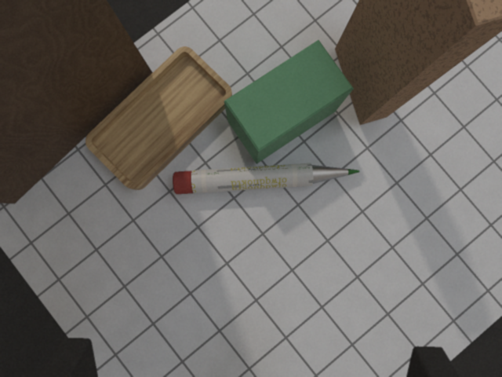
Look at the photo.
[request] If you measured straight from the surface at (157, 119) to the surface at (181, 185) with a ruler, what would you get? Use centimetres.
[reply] approximately 5.8 centimeters
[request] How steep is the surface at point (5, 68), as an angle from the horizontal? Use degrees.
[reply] approximately 90°
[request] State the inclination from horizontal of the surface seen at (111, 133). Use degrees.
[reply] approximately 1°
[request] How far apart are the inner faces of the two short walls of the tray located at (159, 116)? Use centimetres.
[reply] approximately 9.9 centimeters
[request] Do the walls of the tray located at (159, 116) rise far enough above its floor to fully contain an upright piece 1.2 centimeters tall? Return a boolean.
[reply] false
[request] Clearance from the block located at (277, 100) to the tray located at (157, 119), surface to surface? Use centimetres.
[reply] approximately 0.9 centimeters
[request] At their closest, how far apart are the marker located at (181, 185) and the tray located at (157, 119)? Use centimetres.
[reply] approximately 1.0 centimeters
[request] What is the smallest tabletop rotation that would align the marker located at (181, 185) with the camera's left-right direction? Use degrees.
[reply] approximately 4°
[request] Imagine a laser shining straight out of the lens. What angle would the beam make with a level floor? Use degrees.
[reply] approximately 85°
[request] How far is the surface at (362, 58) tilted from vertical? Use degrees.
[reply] approximately 0°
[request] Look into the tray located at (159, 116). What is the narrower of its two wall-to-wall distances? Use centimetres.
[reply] approximately 4.7 centimeters
